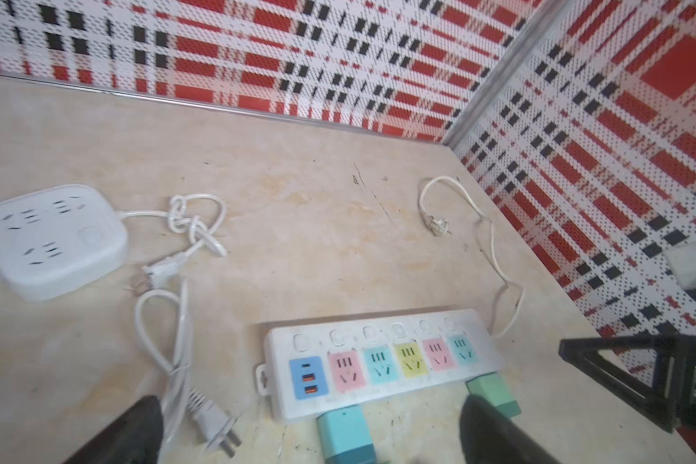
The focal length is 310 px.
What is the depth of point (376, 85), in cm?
69.0
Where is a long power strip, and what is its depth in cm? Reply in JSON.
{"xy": [341, 363], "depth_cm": 30.8}
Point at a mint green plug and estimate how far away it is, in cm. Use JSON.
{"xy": [487, 386], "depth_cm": 36.5}
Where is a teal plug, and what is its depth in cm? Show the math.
Pixel: (344, 435)
Edges: (321, 445), (369, 433)
Apparent size = sqrt((369 - 321)**2 + (445 - 433)**2) = 49 px
Real size ~ 4.4 cm
Depth = focal length * real size / apparent size = 310 * 4.4 / 49 = 27.8 cm
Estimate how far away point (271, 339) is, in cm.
29.8
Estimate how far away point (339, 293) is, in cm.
39.9
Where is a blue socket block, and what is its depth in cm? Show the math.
Pixel: (308, 375)
Edges: (292, 380), (324, 374)
Apparent size = sqrt((324 - 292)**2 + (380 - 374)**2) = 33 px
Real size ~ 3.2 cm
Depth = focal length * real size / apparent size = 310 * 3.2 / 33 = 30.1 cm
